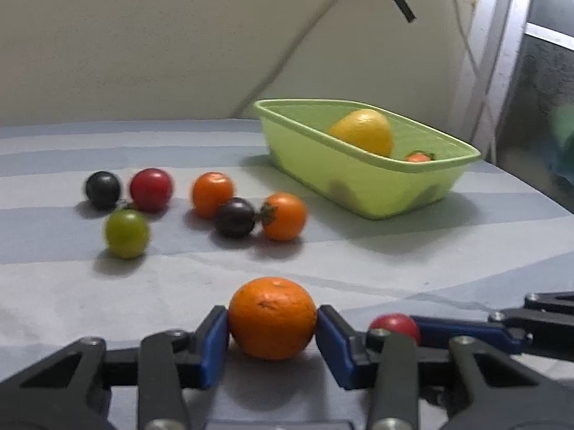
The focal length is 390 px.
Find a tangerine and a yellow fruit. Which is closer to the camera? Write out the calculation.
Tangerine: pixel (272, 317), depth ≈ 13.2 cm
Yellow fruit: pixel (364, 127), depth ≈ 30.2 cm
Compare the depths: 13.2 < 30.2
Closer: tangerine
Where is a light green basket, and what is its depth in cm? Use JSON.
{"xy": [373, 186], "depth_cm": 26.1}
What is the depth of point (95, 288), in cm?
17.5
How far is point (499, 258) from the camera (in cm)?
26.6
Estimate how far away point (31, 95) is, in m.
0.376
